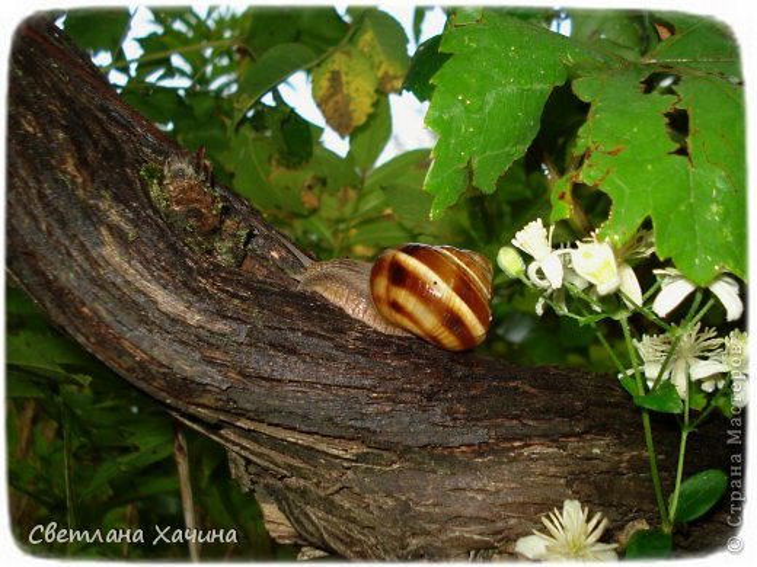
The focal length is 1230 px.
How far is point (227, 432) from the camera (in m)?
0.31
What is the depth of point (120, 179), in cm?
29.3
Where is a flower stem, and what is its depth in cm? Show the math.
Location: (647, 429)
Endpoints: (625, 317), (667, 531)
Size in pixels = sqrt((667 - 625)^2 + (531 - 317)^2) = 218 px
Physical size ≈ 5.5 cm
Depth = focal length * physical size / size in pixels = 1230 * 5.5 / 218 = 31.0 cm
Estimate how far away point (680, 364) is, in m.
0.31
